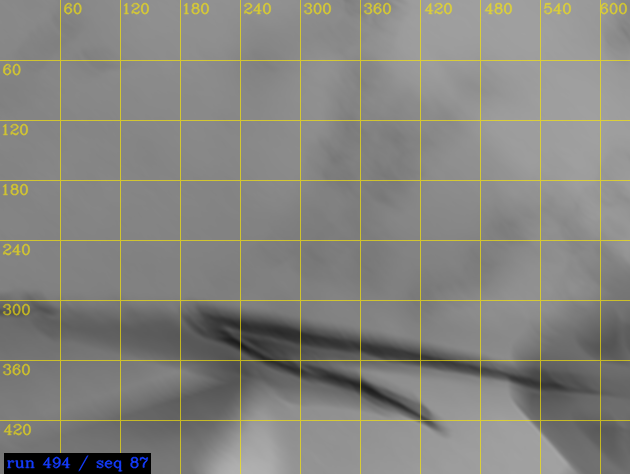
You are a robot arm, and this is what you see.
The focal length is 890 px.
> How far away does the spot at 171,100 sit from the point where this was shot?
Around 23.5 centimetres.
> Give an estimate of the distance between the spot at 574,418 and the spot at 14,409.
Around 13.5 centimetres.
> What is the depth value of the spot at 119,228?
Around 22.4 centimetres.
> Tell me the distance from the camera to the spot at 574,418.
Around 10.9 centimetres.
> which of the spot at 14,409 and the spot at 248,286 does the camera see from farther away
The spot at 248,286.
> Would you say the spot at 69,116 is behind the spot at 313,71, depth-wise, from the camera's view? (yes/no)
No.
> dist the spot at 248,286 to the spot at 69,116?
Around 6.6 centimetres.
